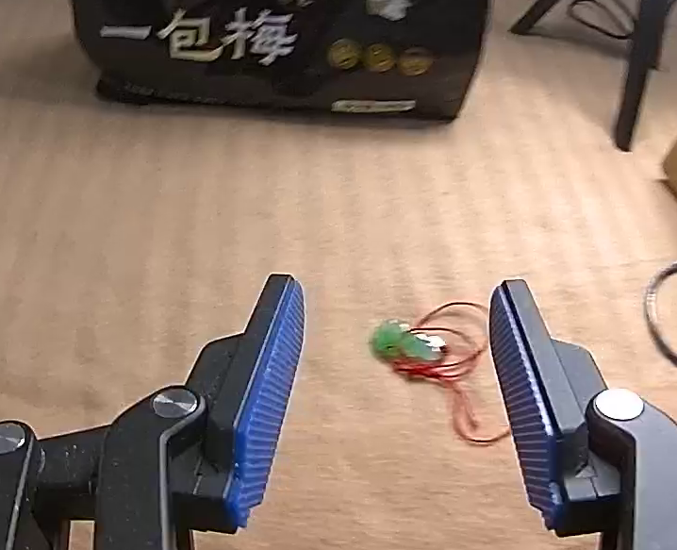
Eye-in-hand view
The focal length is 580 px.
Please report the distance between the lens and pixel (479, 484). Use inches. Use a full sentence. The camera sees pixel (479, 484) at a depth of 9 inches.
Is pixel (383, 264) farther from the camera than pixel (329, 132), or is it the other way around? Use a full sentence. In terms of distance to the camera, between pixel (383, 264) and pixel (329, 132) the larger belongs to pixel (329, 132).
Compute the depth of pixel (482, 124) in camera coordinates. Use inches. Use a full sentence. The image puts pixel (482, 124) at a depth of 14 inches.
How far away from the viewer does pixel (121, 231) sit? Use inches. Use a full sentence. Looking through the camera, pixel (121, 231) is about 11 inches away.
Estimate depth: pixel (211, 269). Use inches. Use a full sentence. The camera is separated from pixel (211, 269) by 11 inches.
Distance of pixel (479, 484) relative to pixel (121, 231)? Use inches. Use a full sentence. The 3D distance between pixel (121, 231) and pixel (479, 484) comes to 8 inches.
